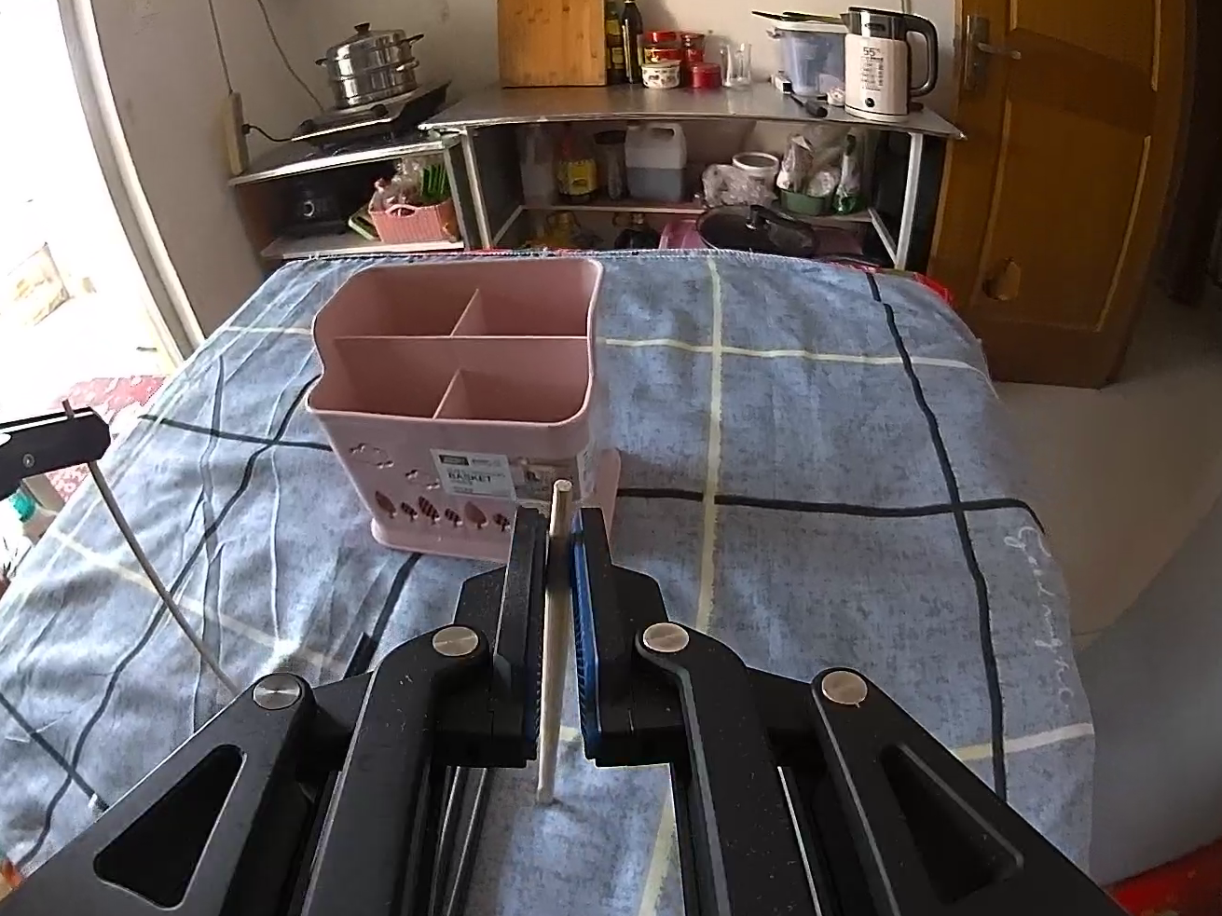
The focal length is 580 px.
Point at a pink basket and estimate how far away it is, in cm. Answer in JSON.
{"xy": [454, 394], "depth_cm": 28.9}
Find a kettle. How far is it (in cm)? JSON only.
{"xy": [879, 58], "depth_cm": 85.8}
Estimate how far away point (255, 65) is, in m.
1.348
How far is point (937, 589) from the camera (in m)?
0.246
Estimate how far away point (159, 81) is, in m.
1.065
